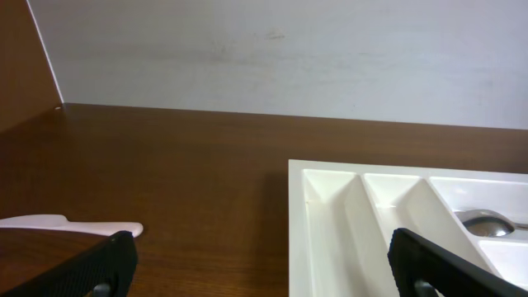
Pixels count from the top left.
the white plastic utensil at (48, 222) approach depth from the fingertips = 17.7 cm
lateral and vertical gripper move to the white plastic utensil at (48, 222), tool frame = 26.2 cm to the left, 14.8 cm down
